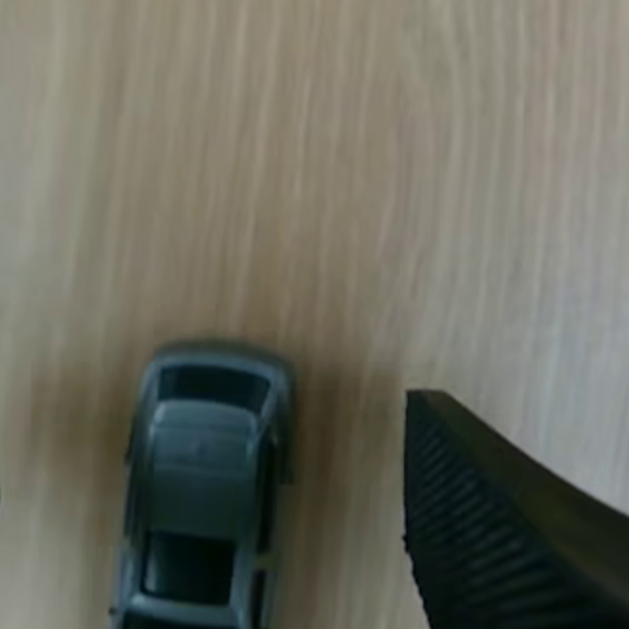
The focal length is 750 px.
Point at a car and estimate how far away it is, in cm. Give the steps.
Position in the image: (197, 526)
Endpoints: (125, 501), (274, 516)
Size in the image = √((274 - 125)² + (516 - 501)²) = 150 px
Actual size ≈ 2.3 cm
Distance from the camera = focal length · actual size / size in the image = 750 · 2.3 / 150 = 11.5 cm
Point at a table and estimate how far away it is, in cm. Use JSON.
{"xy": [470, 35], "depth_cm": 13.6}
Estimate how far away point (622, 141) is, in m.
0.14
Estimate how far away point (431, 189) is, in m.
0.14
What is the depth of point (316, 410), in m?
0.13
